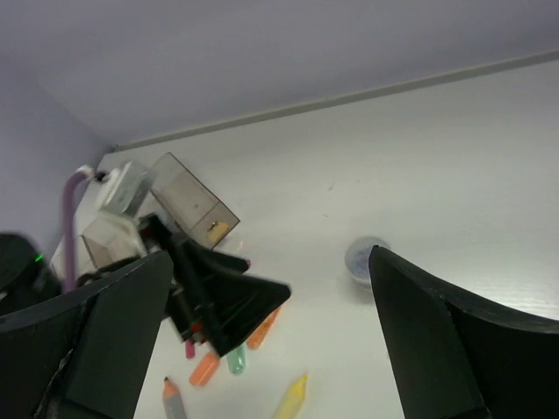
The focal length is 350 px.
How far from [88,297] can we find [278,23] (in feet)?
1.971

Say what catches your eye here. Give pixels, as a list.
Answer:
- clear containers [188, 201]

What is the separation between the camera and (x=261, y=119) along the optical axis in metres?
0.749

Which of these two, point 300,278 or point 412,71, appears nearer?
point 300,278

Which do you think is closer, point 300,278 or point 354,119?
point 300,278

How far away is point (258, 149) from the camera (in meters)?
0.686

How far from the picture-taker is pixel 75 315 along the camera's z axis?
8.3 cm

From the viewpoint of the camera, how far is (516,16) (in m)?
0.517

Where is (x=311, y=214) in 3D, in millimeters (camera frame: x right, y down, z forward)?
(50, 8, 550)

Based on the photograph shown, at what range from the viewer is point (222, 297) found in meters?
0.262

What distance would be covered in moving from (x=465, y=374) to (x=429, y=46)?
63.0 centimetres

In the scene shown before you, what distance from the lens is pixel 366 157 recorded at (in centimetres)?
56.6

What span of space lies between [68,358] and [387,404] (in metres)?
0.381

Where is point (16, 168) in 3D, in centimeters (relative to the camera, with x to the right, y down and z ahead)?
(-57.4, -9.0, 75.2)

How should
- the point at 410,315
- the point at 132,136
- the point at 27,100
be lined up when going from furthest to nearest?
the point at 132,136, the point at 27,100, the point at 410,315

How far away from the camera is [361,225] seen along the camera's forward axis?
504mm

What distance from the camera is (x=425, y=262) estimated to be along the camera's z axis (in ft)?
1.438

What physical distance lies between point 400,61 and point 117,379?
0.652 metres
